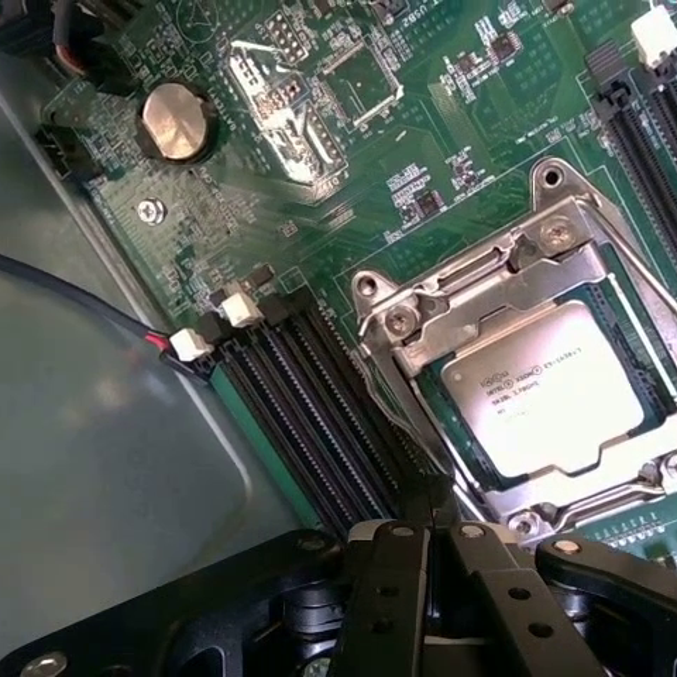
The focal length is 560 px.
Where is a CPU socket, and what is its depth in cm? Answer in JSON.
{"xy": [528, 358], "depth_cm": 14.6}
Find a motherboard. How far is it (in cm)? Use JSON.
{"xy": [377, 186], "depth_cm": 15.1}
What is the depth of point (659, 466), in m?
0.15
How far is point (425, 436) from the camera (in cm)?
16.5
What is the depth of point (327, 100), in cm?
14.7
